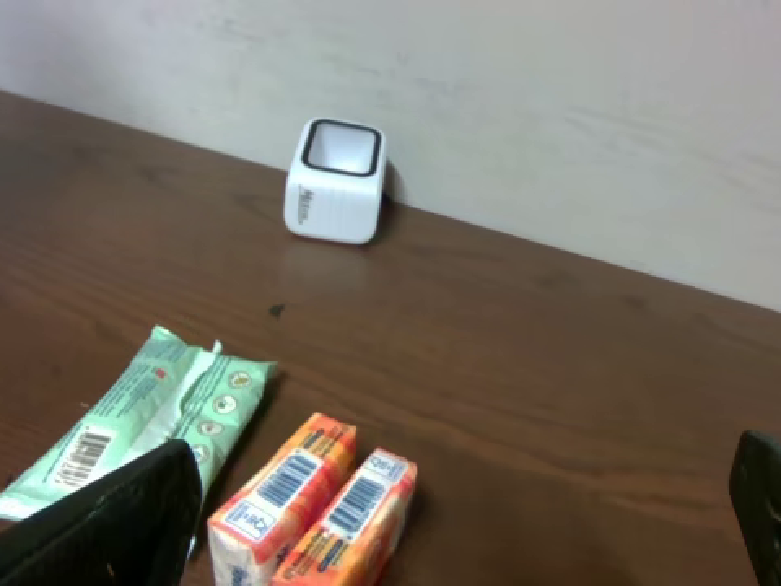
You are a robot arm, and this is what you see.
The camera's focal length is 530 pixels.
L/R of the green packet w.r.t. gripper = Left.
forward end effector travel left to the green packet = 16.1 cm.
